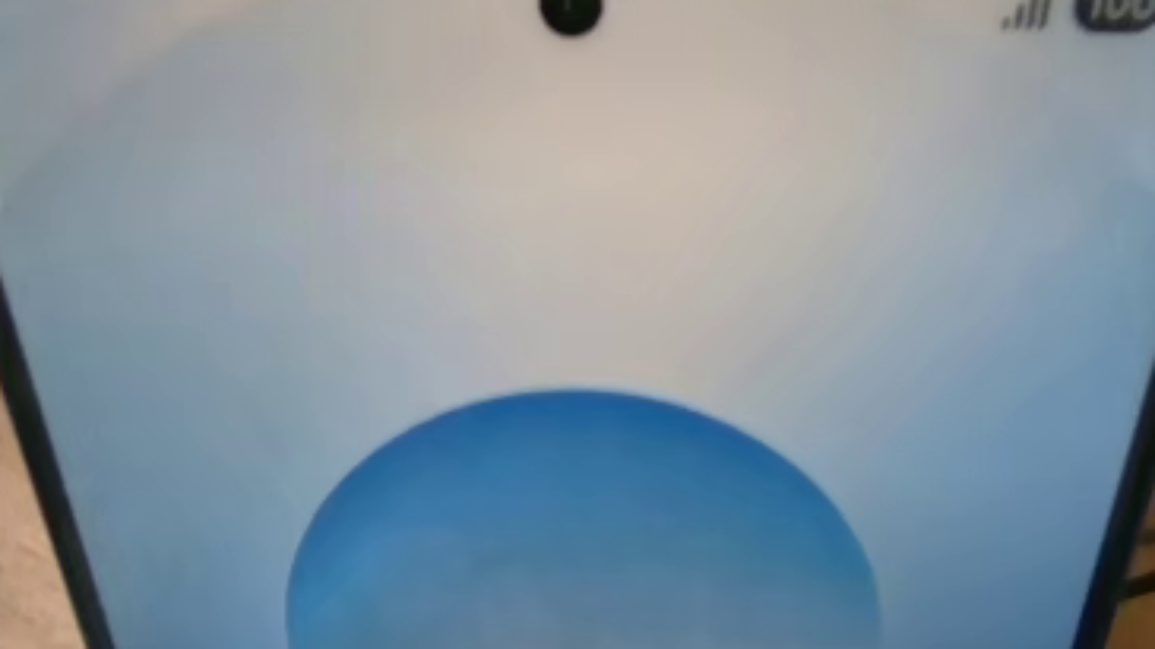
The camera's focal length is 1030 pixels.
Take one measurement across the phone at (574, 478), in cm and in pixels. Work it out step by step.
Actual size ≈ 7.3 cm
Opposite edges: (36, 478), (1150, 478)
Size in pixels = 1150 − 36 = 1114 px
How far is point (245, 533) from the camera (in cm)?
7.0
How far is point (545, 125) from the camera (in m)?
0.057
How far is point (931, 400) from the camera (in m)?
0.063
